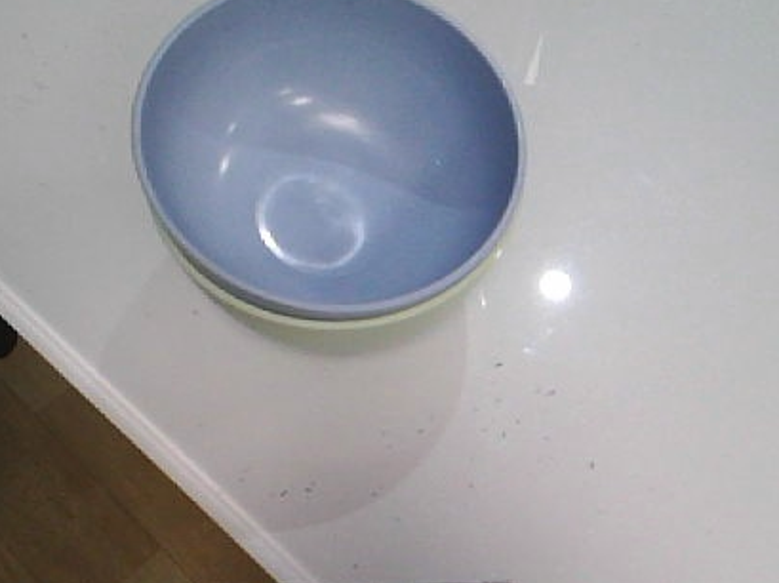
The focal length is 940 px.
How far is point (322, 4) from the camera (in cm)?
34.8
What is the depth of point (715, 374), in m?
0.37
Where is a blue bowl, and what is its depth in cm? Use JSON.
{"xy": [328, 136], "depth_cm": 37.8}
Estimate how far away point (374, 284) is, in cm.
35.6
